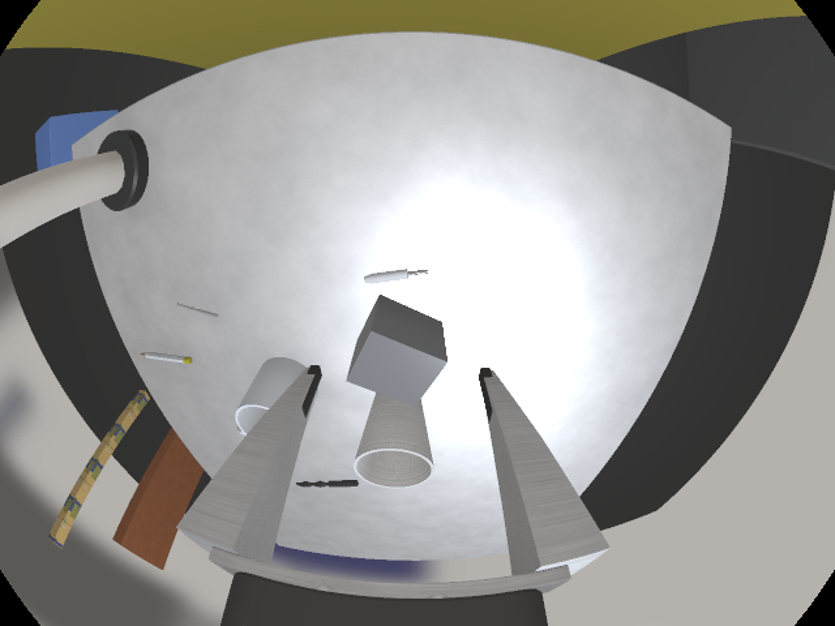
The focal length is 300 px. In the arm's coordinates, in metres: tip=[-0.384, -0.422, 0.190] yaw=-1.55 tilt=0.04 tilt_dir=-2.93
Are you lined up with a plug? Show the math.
Plug: pixel (392, 275)
Going straight down, the gripper lands at: (405, 288)
Gap right in the picture ≈ -0.011 m
Gap up in the picture ≈ 0.015 m
Picture right, in the arm's axes = (cos(yaw), sin(yaw)) = (cos(-1.55), sin(-1.55)) = (0.021, -1.000)
Picture up, in the arm's axes = (-sin(yaw), cos(yaw)) = (1.000, 0.021)
Move = gap right × picture right + gap up × picture up = -0.011 × (0.021, -1.000) + 0.015 × (1.000, 0.021) = (0.015, 0.011) m
Target = tip + move = (-0.384, -0.422) + (0.015, 0.011) = (-0.369, -0.411) m
Length of the move = √(0.015² + 0.011²) = 0.019 m
Lined up (within 0.02 m)? 0.019 < 0.02, so yes
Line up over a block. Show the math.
Block: pixel (398, 352)
Going straight down, the gripper lands at: (405, 288)
Gap right in the picture ≈ -0.004 m
Gap up in the picture ≈ -0.026 m
Picture right, in the arm's axes = (cos(yaw), sin(yaw)) = (cos(-1.55), sin(-1.55)) = (0.021, -1.000)
Picture up, in the arm's axes = (-sin(yaw), cos(yaw)) = (1.000, 0.021)
Move = gap right × picture right + gap up × picture up = -0.004 × (0.021, -1.000) + (-0.026) × (1.000, 0.021) = (-0.026, 0.003) m
Target = tip + move = (-0.384, -0.422) + (-0.026, 0.003) = (-0.410, -0.419) m
Length of the move = √((-0.026)² + 0.003²) = 0.026 m
Already lined up (within 0.02 m)? 0.026 ≥ 0.02, so no
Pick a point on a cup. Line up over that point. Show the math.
Cup: pixel (394, 434)
Going straight down, the gripper lands at: (405, 288)
Gap right in the picture ≈ -0.009 m
Gap up in the picture ≈ -0.106 m
Picture right, in the arm's axes = (cos(yaw), sin(yaw)) = (cos(-1.55), sin(-1.55)) = (0.021, -1.000)
Picture up, in the arm's axes = (-sin(yaw), cos(yaw)) = (1.000, 0.021)
Move = gap right × picture right + gap up × picture up = -0.009 × (0.021, -1.000) + (-0.106) × (1.000, 0.021) = (-0.106, 0.007) m
Target = tip + move = (-0.384, -0.422) + (-0.106, 0.007) = (-0.490, -0.415) m
Length of the move = √((-0.106)² + 0.007²) = 0.106 m
Already lined up (within 0.02 m)? 0.106 ≥ 0.02, so no
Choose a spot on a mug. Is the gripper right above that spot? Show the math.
Mug: pixel (268, 390)
Going straight down, the gripper lands at: (405, 288)
Gap right in the picture ≈ -0.136 m
Gap up in the picture ≈ -0.084 m
Picture right, in the arm's axes = (cos(yaw), sin(yaw)) = (cos(-1.55), sin(-1.55)) = (0.021, -1.000)
Picture up, in the arm's axes = (-sin(yaw), cos(yaw)) = (1.000, 0.021)
Move = gap right × picture right + gap up × picture up = -0.136 × (0.021, -1.000) + (-0.084) × (1.000, 0.021) = (-0.087, 0.134) m
Target = tip + move = (-0.384, -0.422) + (-0.087, 0.134) = (-0.471, -0.288) m
Length of the move = √((-0.087)² + 0.134²) = 0.160 m
Lined up (within 0.02 m)? 0.160 ≥ 0.02, so no
